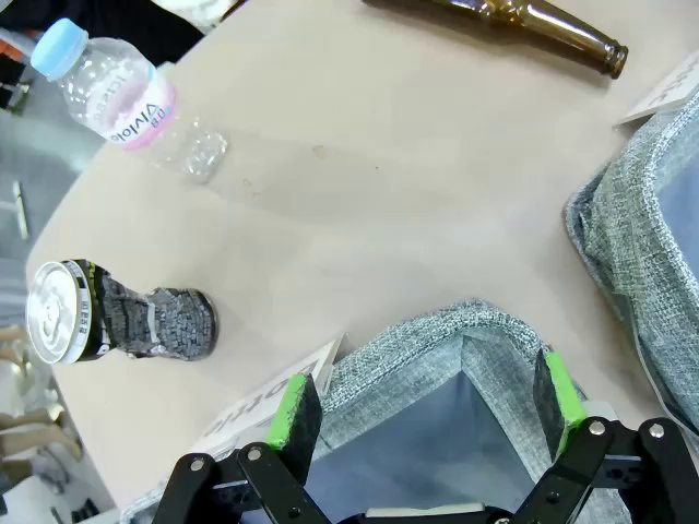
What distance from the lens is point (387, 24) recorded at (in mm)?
263

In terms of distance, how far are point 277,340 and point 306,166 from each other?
0.12m

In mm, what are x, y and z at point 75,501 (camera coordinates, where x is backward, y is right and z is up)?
(-1262, -1252, -1066)

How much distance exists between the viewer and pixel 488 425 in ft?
0.71

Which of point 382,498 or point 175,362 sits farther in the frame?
point 175,362

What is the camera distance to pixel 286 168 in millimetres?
275

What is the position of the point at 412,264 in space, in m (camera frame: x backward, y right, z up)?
(-0.244, 0.038, 0.002)

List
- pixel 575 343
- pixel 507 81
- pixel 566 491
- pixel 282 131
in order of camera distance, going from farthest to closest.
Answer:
pixel 282 131
pixel 507 81
pixel 575 343
pixel 566 491

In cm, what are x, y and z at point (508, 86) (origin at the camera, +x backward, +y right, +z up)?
(-23.4, 10.7, 12.3)

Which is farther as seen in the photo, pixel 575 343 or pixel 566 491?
pixel 575 343

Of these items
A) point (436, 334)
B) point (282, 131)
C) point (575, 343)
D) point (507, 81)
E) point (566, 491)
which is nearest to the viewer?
point (566, 491)

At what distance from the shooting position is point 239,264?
0.28m

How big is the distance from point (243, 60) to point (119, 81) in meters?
0.14

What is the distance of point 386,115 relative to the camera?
0.26 meters

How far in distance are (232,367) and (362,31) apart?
273mm

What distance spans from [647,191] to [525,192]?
4.36 inches

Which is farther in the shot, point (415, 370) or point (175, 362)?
point (175, 362)

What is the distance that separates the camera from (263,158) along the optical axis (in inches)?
11.07

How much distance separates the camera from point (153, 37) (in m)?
0.99

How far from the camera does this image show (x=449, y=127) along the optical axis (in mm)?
244

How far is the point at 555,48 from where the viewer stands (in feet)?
0.67

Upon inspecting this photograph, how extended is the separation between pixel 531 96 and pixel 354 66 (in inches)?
5.07

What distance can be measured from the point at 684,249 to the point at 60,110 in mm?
2735
